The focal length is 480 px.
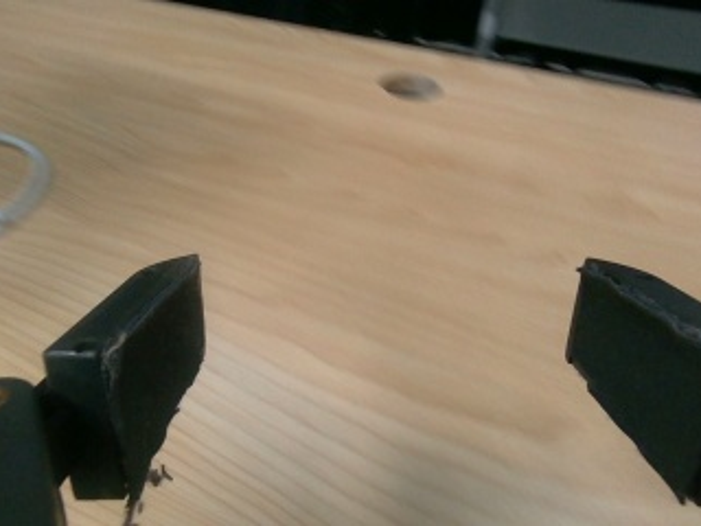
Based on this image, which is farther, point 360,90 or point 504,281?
point 360,90

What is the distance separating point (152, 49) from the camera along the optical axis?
45.9 cm

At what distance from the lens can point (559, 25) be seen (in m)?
1.395

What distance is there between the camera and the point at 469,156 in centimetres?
32.8

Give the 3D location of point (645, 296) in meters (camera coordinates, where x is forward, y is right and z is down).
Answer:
(0.080, 0.049, 0.006)

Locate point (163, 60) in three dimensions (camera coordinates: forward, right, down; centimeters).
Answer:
(43.9, -17.6, -19.0)

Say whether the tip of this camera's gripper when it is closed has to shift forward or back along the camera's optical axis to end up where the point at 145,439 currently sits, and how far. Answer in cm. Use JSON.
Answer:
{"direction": "back", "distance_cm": 4.1}

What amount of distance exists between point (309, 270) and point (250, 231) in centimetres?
4.5

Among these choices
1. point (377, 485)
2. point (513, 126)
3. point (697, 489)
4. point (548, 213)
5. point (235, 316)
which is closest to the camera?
point (697, 489)

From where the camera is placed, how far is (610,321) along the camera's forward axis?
0.087 meters

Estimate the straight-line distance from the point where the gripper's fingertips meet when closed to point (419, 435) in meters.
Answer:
0.089

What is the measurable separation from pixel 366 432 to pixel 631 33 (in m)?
1.568

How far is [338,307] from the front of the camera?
0.223 meters

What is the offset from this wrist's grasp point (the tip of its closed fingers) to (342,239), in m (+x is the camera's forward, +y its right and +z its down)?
(0.147, -0.010, -0.021)

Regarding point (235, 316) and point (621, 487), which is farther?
point (235, 316)

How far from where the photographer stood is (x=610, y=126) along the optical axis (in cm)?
36.4

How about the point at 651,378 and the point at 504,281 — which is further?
the point at 504,281

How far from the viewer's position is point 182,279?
8.5 centimetres

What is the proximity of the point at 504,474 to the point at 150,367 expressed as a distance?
0.142 m

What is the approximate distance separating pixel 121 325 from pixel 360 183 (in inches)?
9.56

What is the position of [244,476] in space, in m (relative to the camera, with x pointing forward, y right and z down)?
(0.164, -0.037, 0.074)

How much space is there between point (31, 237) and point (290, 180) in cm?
14.7

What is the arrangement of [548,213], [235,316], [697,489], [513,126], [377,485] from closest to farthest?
1. [697,489]
2. [377,485]
3. [235,316]
4. [548,213]
5. [513,126]

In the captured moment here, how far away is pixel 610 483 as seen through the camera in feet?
0.556

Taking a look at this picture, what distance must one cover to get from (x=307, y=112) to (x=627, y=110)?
0.835 feet

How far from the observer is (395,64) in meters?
0.447

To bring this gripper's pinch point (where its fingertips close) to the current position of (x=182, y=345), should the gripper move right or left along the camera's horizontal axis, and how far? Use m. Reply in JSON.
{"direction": "left", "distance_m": 0.036}
